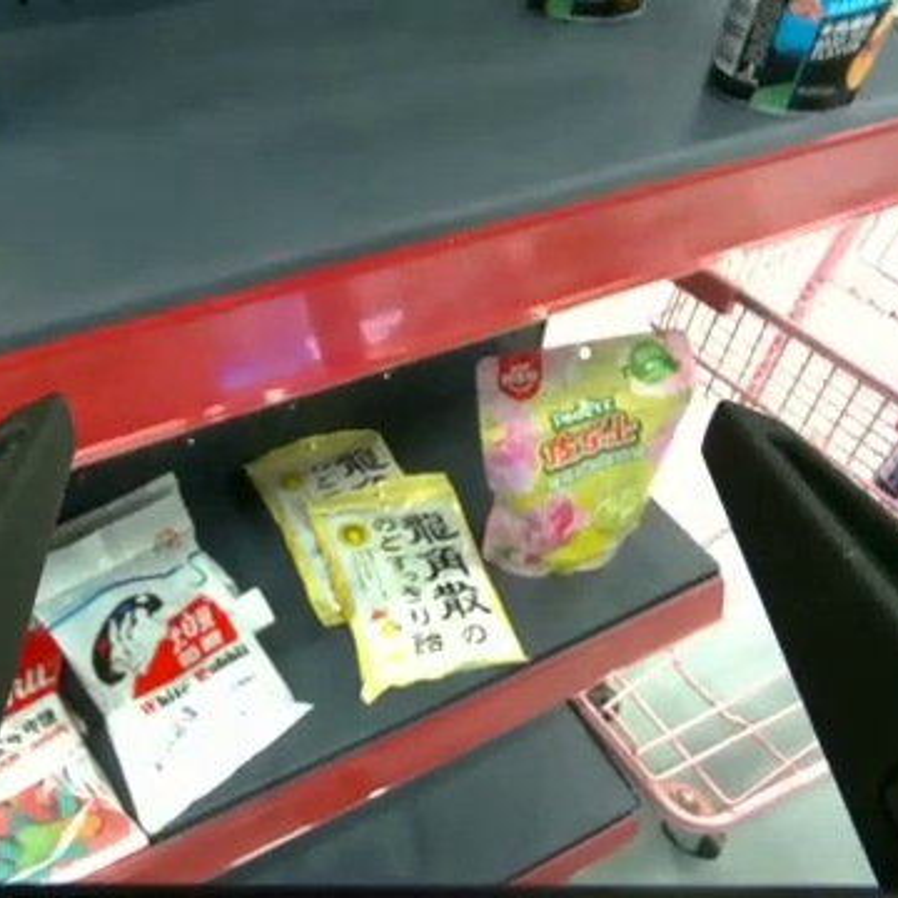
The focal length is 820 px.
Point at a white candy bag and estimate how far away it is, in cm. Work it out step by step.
Location: (143, 609)
Endpoints: (87, 690), (263, 601)
Apparent size = √((263 − 87)² + (690 − 601)²) = 197 px
True size ≈ 14.4 cm
Distance = focal length × true size / apparent size = 820 × 14.4 / 197 = 59.9 cm
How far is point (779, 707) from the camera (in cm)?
119.9
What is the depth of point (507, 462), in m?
0.615
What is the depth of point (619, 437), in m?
0.623
